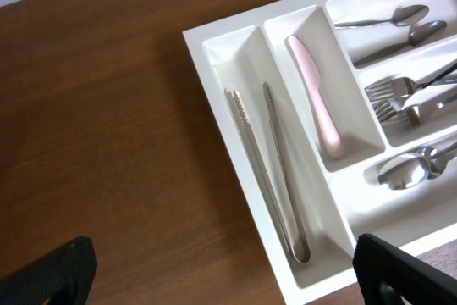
**right shift needed to reach the thin metal utensil at [292, 230]? Write 1 for yes and 0 for no.**
1

**Vertically, in the gripper's view, how far is the spoon at [410, 13] from the jaws' center line, in cm?**
Up by 7.9 centimetres.

**So if I just push forward from here, do I pass within 5 centimetres of the pink knife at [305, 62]? Write 1 for yes and 0 for no.**
0

**is the spoon at [410, 13] more right than the gripper fingers
Write 1 for yes and 0 for no.**
1

**What is the Euclidean distance from the gripper fingertips to the fork at [401, 87], in cm?**
37.7 centimetres.

**What advance is still needed to bring the fingertips level with the spoon at [410, 13], in cm?**
35.9 centimetres.

